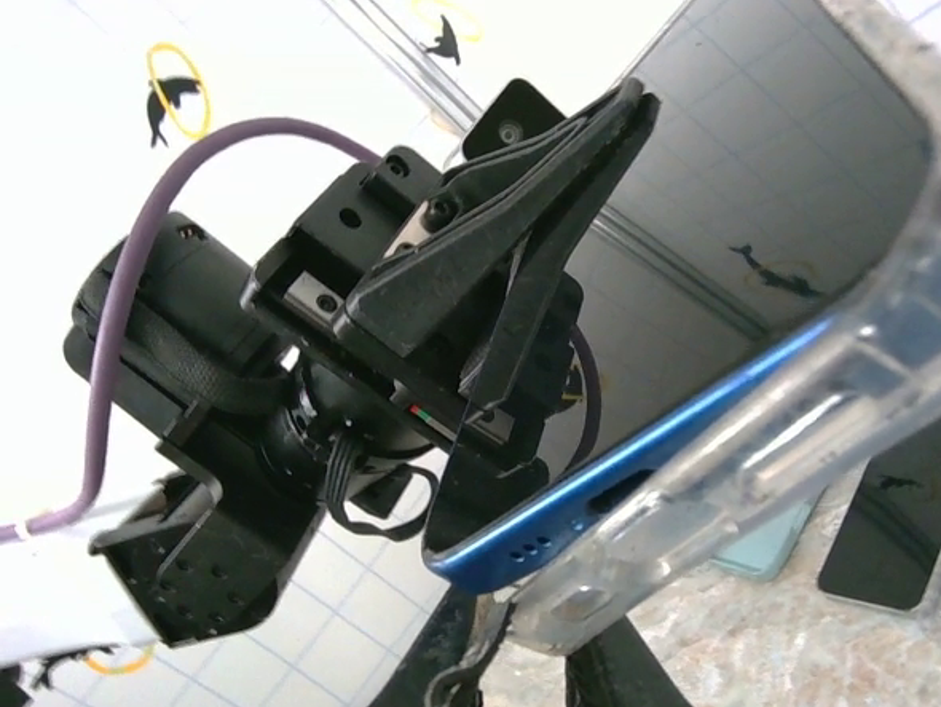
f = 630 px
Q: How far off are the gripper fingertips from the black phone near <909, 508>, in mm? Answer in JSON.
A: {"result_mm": 372}
